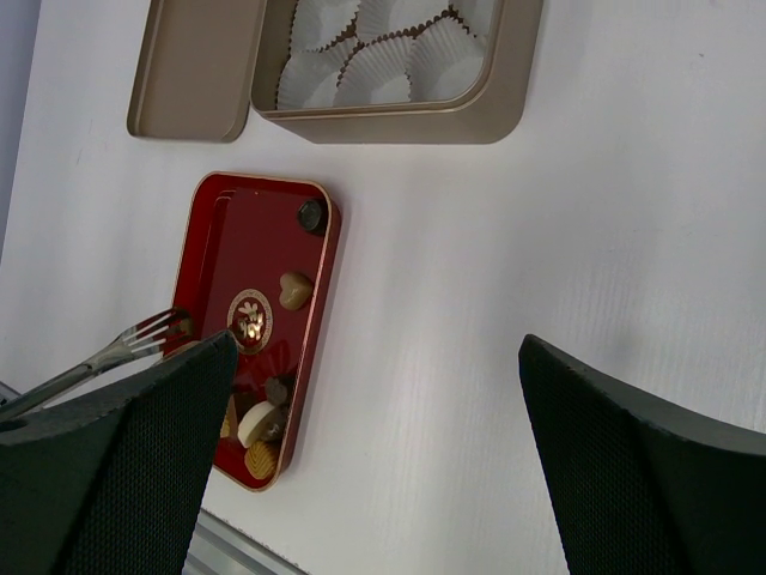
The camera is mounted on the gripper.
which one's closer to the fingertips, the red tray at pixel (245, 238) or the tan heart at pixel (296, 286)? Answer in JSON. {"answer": "tan heart"}
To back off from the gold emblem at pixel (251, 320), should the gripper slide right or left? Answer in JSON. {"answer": "right"}
